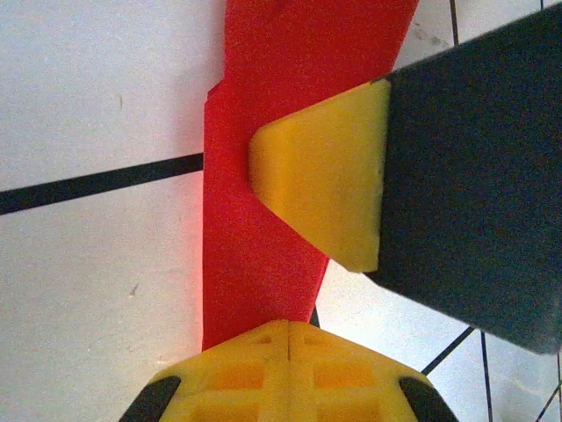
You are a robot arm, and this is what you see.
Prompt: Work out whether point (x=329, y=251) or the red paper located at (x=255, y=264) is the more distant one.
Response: red paper located at (x=255, y=264)

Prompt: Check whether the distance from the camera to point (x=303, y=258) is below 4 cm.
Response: No.

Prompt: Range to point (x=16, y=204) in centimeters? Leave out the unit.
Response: 6.0

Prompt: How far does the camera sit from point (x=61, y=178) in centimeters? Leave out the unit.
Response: 6.4

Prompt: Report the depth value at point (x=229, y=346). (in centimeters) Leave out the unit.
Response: 7.6

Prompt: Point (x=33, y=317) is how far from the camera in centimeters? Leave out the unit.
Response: 6.2

